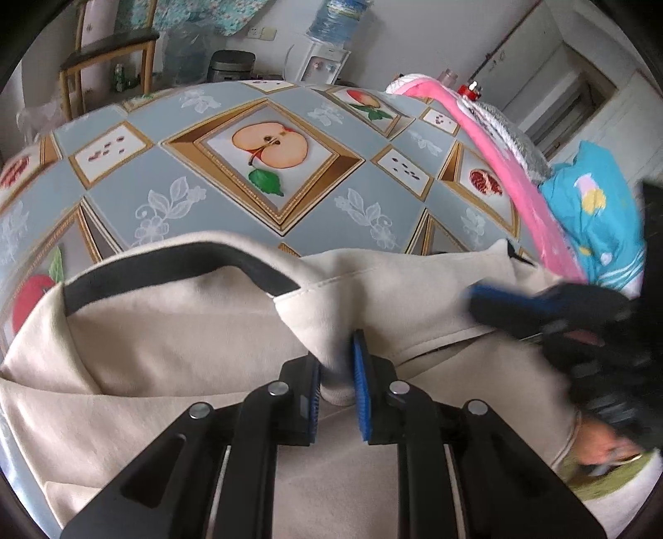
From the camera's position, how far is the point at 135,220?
0.118 meters

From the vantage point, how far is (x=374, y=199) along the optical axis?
0.206m

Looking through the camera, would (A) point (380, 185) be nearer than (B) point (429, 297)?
No

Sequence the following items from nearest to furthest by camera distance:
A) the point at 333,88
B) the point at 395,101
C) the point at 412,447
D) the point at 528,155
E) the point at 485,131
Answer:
the point at 412,447 → the point at 333,88 → the point at 395,101 → the point at 485,131 → the point at 528,155

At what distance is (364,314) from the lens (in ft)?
0.396

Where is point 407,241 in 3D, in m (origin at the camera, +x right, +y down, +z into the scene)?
(0.061, -0.030, 0.199)

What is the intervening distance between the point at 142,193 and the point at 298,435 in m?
0.165

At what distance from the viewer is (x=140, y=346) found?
0.088m

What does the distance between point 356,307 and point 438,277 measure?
5.4cm

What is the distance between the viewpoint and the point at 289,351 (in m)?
0.111

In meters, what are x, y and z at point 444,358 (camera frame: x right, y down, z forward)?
(0.067, 0.048, 0.137)

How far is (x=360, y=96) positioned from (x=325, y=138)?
0.167m

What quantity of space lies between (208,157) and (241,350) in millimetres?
143

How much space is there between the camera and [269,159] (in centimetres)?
18.0

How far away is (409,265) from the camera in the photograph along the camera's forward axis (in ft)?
0.446

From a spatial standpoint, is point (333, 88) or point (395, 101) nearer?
point (333, 88)

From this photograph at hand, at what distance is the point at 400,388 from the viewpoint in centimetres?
8.1

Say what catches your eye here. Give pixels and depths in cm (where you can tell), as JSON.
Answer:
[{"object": "large beige garment", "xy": [165, 340], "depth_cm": 9.4}, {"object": "water dispenser", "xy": [318, 62]}, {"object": "black neck band", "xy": [182, 259]}, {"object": "fruit-patterned tablecloth", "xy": [136, 186], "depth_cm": 12.6}, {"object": "wooden chair", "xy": [107, 45]}, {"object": "blue printed cloth", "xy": [593, 216]}]
